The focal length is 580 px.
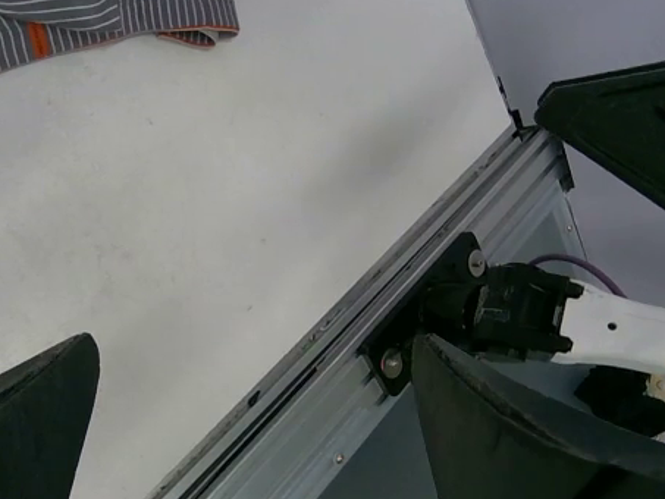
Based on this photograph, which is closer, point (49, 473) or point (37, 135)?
point (49, 473)

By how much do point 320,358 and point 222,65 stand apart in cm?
26.7

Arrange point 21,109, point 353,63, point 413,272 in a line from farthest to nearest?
point 413,272 > point 353,63 > point 21,109

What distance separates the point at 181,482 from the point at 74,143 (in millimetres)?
266

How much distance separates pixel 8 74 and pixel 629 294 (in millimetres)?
796

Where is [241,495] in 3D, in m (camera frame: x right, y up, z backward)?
(-0.075, -0.204, -0.464)

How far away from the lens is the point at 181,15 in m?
0.413

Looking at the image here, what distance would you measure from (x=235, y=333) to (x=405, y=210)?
0.748ft

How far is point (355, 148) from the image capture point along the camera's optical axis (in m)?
0.550

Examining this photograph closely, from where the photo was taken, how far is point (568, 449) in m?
0.077

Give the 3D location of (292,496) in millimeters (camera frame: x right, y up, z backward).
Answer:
(-35, -218, -499)

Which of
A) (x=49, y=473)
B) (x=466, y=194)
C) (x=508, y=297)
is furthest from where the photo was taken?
(x=466, y=194)

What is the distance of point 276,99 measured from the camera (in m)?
0.491

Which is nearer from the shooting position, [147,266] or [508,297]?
[147,266]

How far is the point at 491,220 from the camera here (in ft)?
2.256

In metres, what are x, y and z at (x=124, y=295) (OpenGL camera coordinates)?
(-0.150, -0.033, -0.402)

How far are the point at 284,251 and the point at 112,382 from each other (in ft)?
0.586

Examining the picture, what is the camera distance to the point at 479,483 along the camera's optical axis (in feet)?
0.336

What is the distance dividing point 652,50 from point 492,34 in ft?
0.583

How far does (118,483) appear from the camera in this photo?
0.396 m

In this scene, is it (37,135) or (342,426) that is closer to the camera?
(37,135)

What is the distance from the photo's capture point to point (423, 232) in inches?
24.22

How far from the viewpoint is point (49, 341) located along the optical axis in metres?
0.368
